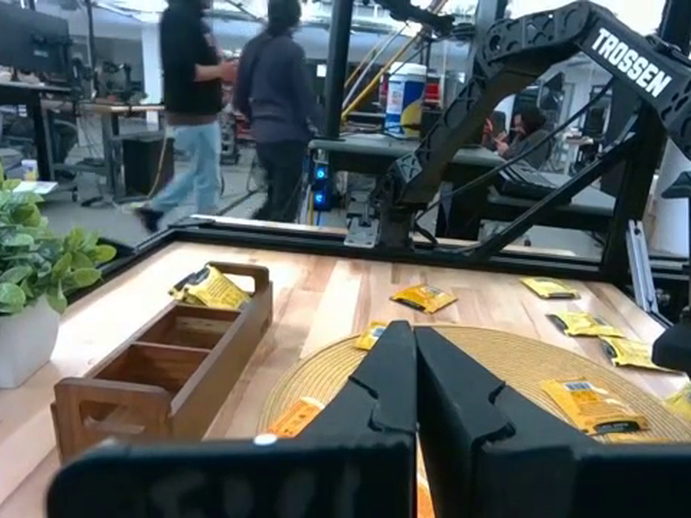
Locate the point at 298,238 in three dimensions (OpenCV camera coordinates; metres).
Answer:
(-0.080, -0.036, 0.825)

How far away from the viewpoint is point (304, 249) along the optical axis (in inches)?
31.63

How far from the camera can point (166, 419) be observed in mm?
313

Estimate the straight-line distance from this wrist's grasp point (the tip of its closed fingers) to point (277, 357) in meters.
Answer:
0.41

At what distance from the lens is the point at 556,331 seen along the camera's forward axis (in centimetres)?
59.1

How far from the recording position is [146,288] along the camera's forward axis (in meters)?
0.63

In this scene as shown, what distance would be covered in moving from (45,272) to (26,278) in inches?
0.59

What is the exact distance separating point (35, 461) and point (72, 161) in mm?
4224

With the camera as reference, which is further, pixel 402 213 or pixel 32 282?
pixel 402 213

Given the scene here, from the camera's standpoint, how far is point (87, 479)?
1.46 inches

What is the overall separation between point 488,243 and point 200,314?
519 millimetres

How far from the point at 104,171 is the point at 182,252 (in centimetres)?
353.5

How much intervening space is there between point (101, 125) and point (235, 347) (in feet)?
13.13

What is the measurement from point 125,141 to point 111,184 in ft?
1.18

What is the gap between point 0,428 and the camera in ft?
1.26

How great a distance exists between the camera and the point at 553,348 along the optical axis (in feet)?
1.74

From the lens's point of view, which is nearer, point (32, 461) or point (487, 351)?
point (32, 461)

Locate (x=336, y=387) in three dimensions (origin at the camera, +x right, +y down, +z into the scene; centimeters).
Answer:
(-0.8, 12.3, 44.6)

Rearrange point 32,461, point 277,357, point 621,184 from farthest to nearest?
point 621,184 → point 277,357 → point 32,461

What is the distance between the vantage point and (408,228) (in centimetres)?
80.9

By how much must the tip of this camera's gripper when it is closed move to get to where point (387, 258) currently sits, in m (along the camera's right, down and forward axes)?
(0.056, -0.021, 0.682)

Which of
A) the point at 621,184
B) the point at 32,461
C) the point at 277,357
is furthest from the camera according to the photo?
the point at 621,184

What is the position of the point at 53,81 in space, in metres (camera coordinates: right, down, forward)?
(-2.072, -1.266, 3.443)

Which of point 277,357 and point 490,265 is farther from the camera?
point 490,265

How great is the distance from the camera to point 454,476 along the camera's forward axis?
0.228 ft

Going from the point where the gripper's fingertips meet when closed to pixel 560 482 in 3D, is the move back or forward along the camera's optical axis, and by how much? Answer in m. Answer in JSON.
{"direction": "back", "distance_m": 0.069}

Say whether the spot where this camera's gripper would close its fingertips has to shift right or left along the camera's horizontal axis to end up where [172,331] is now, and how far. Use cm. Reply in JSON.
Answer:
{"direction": "left", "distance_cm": 18.1}
